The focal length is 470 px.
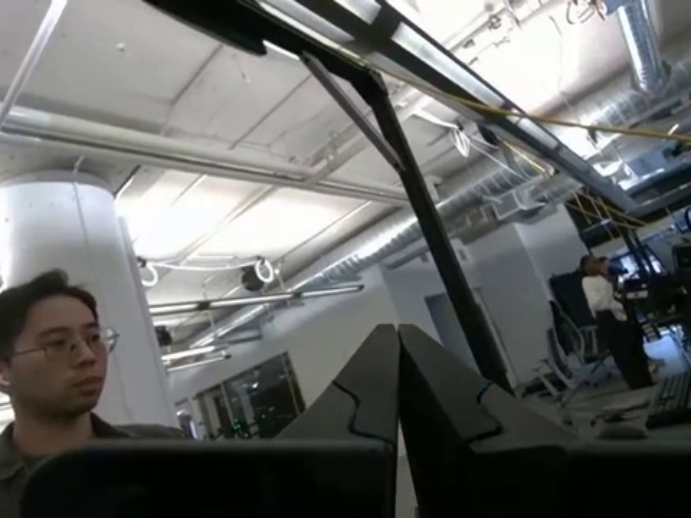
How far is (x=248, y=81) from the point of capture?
276.8cm

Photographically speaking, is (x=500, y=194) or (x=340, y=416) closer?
(x=340, y=416)

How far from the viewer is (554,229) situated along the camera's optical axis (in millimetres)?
5392

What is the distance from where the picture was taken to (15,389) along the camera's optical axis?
709 mm

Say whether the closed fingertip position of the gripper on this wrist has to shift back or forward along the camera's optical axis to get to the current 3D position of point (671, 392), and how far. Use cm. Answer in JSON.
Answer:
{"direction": "forward", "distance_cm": 119.0}

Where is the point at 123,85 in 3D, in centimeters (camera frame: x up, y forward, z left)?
(89.5, 245.4, 114.7)

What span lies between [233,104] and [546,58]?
2408 mm

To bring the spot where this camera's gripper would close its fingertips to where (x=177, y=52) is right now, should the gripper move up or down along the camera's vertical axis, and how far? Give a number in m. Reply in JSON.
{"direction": "up", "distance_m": 1.067}

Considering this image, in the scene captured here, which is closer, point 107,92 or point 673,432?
point 673,432

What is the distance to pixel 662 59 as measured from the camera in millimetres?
3930

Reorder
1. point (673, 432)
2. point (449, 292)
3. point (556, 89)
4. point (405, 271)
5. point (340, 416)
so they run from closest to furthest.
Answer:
point (340, 416), point (449, 292), point (673, 432), point (556, 89), point (405, 271)

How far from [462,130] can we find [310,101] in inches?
71.28

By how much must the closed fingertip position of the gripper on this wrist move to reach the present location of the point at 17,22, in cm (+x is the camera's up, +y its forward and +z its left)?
(98.2, 183.6, 134.4)

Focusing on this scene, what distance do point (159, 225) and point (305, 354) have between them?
2.506m

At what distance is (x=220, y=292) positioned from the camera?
5196mm

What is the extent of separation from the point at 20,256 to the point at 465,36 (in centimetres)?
295.7

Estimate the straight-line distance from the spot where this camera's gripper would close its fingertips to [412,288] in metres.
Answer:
5.703

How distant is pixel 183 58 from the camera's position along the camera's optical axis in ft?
8.044

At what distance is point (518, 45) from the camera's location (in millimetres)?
3300

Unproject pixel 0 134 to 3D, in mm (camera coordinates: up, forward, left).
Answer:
(547, 2101, 1514)

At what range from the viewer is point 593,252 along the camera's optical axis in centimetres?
515.2

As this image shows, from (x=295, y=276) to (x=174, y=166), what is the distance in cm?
280.4

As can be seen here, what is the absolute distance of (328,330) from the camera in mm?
5644

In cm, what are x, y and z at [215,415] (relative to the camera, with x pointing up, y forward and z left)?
(-180.3, 543.3, 149.8)

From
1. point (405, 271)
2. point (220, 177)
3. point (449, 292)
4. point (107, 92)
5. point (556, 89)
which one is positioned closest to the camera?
point (449, 292)

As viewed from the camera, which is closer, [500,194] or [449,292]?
[449,292]

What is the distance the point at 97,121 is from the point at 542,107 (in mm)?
3635
